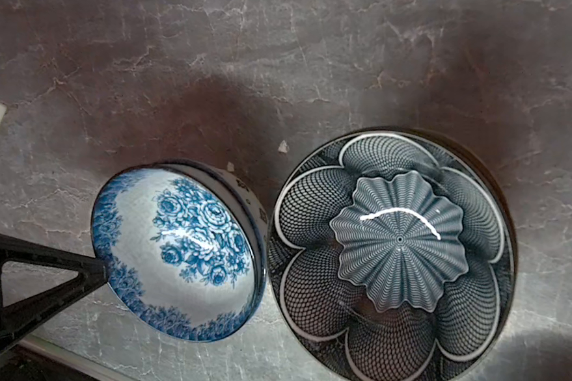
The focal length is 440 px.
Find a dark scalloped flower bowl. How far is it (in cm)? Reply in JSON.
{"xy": [394, 258], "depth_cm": 24.1}
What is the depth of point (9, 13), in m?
0.378
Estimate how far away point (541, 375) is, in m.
0.289
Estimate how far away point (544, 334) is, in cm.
28.3
